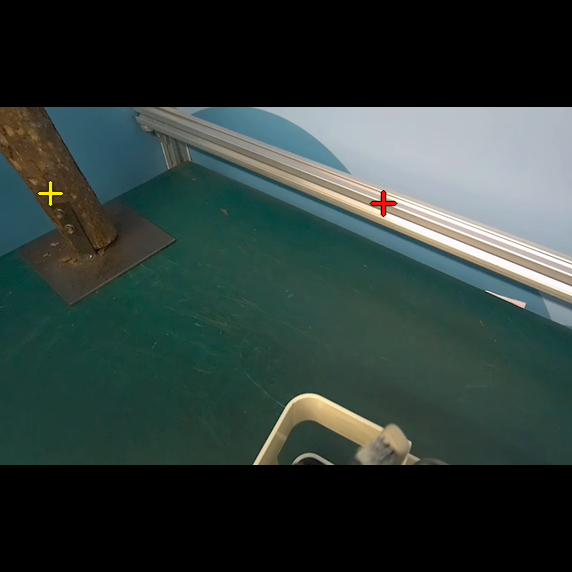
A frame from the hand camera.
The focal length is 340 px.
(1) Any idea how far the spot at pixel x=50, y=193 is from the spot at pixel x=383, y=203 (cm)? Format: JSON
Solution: {"answer_cm": 37.9}
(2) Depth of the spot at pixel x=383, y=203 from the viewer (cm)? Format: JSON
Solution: {"answer_cm": 40.7}
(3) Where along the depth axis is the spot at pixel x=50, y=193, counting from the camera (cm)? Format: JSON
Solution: {"answer_cm": 40.2}
